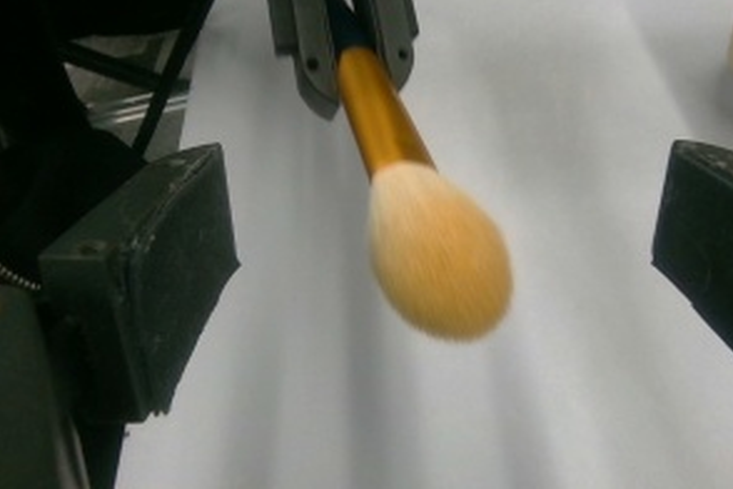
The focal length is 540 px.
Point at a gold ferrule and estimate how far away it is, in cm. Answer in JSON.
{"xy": [390, 143], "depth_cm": 11.0}
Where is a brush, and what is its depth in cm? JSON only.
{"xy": [437, 245], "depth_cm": 9.1}
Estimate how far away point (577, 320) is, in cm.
20.5
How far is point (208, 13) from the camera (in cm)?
37.8
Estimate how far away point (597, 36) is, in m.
0.291
